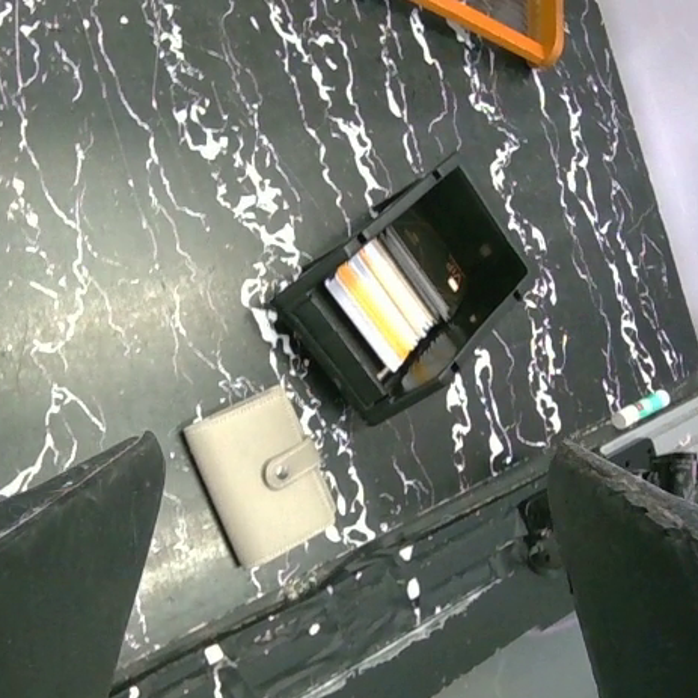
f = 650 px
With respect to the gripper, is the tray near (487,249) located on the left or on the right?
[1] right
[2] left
1
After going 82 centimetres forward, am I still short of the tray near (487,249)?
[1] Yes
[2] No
2
